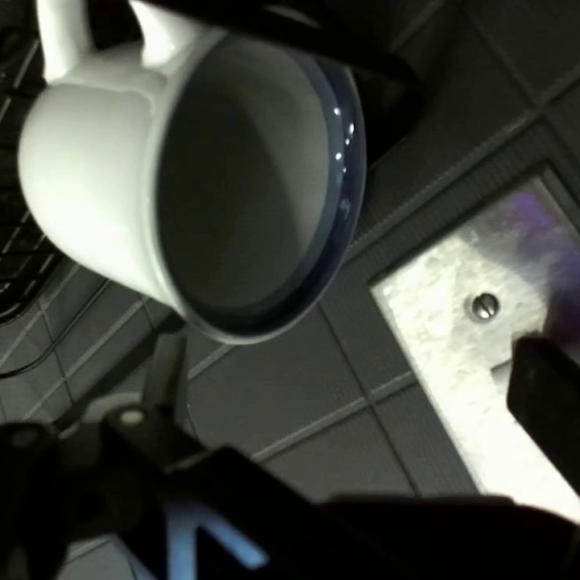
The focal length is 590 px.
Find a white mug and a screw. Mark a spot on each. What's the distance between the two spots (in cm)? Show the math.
White mug: at (193, 166), depth: about 18.6 cm
Screw: at (483, 304), depth: about 17.6 cm
Gap across the image: about 9.7 cm
Depth gap = 18.6 - 17.6 = 1.0 cm
Total distance = sqrt(gap across the image^2 + depth gap^2) = sqrt(9.7^2 + 1.0^2) = 9.8 cm
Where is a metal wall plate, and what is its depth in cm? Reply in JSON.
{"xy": [519, 276], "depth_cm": 16.9}
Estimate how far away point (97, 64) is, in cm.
17.3
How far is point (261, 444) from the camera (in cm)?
25.4
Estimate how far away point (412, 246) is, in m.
0.194
